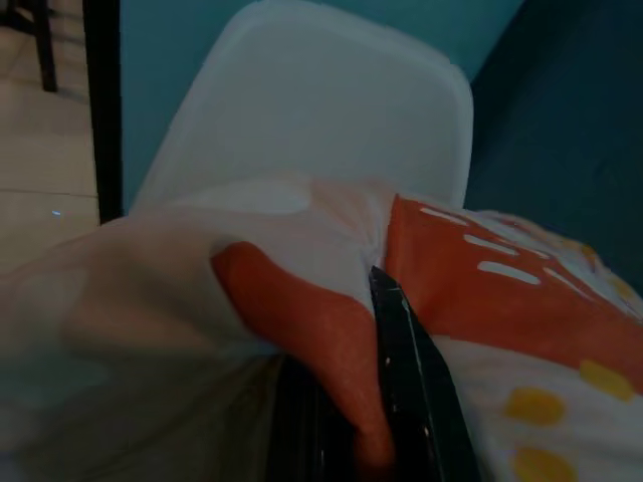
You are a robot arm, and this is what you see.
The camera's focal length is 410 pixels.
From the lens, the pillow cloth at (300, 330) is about 6.5 cm away.
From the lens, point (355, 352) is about 6.4 cm away.
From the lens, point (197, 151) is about 40.9 cm away.
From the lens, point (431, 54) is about 41.1 cm away.
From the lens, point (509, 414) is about 7.7 cm away.
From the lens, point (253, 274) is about 6.9 cm away.
